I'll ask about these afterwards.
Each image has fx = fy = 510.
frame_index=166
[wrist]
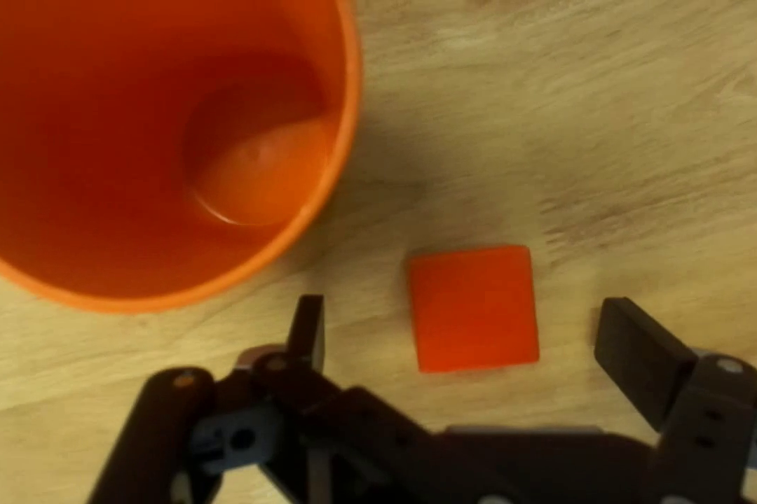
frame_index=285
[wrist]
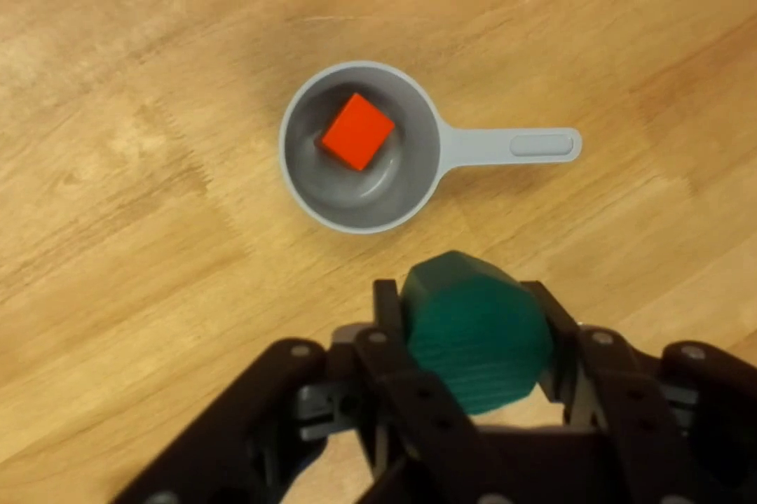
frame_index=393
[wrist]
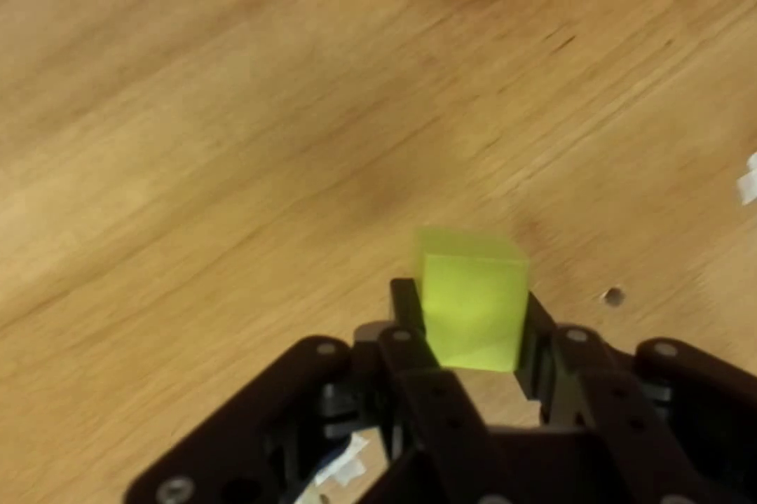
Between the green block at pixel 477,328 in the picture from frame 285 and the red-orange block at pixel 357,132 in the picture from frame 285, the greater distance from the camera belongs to the red-orange block.
